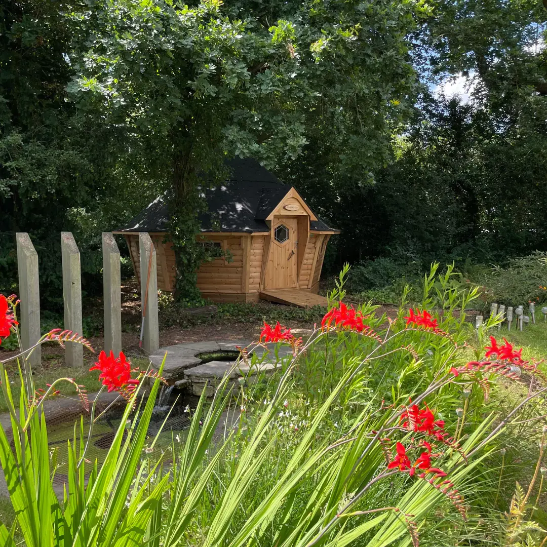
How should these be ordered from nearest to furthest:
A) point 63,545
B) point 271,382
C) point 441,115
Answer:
point 63,545 < point 271,382 < point 441,115

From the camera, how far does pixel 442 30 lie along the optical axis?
17359mm

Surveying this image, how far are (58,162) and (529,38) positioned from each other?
16.0 metres

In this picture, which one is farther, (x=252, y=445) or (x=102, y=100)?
(x=102, y=100)

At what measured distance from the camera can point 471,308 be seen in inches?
440

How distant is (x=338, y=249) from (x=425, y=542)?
18319 millimetres

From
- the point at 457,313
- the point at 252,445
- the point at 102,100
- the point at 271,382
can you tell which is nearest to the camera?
the point at 252,445

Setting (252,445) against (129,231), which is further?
(129,231)

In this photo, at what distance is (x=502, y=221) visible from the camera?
1925cm

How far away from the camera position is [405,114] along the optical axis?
11703 mm

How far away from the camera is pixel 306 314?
11.9m

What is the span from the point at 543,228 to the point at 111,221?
1520 centimetres

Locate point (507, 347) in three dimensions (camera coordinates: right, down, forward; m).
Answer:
(0.75, 0.24, 1.73)

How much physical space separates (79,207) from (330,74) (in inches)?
259

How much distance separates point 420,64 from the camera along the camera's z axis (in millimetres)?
19594

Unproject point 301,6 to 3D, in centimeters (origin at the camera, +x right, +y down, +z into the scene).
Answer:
(51, -482, 972)

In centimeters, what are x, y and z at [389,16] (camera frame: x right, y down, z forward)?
(208, -460, 964)

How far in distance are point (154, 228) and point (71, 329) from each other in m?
7.84

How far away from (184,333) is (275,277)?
5042mm

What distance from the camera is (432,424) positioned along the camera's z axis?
1.60 m

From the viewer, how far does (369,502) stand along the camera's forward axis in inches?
85.8

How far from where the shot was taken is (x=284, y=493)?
1489mm

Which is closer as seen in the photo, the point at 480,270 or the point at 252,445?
the point at 252,445
